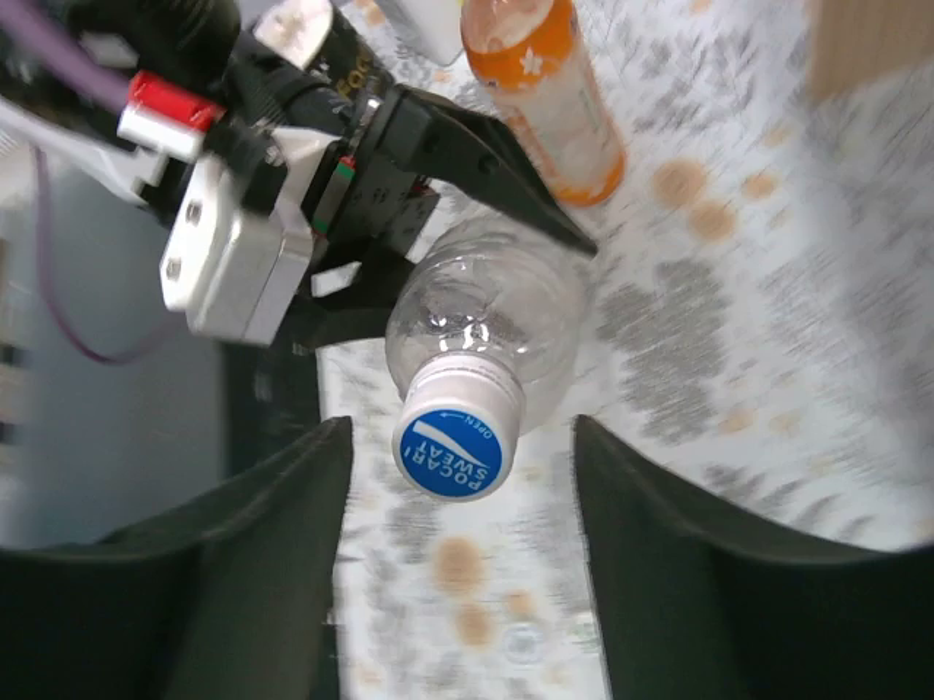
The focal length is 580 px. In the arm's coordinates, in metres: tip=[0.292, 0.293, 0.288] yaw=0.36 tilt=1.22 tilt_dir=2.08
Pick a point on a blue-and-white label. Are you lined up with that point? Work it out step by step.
Blue-and-white label: pixel (448, 451)
Spot straight below the gripper: (462, 430)
Offset right in the image ≈ 0.003 m
Offset up in the image ≈ -0.007 m
Image right, in the arm's axes = (cos(yaw), sin(yaw)) = (cos(0.36), sin(0.36)) = (0.936, 0.352)
Image up, in the arm's axes = (-sin(yaw), cos(yaw)) = (-0.352, 0.936)
Move = offset right × image right + offset up × image up = 0.003 × (0.936, 0.352) + (-0.007) × (-0.352, 0.936) = (0.005, -0.005) m
New position = tip + move = (0.292, 0.293) + (0.005, -0.005) = (0.297, 0.288) m
Length of the move = √(0.005² + (-0.005)²) = 0.007 m
Lined up (within 0.02 m)? 0.007 < 0.02, so yes
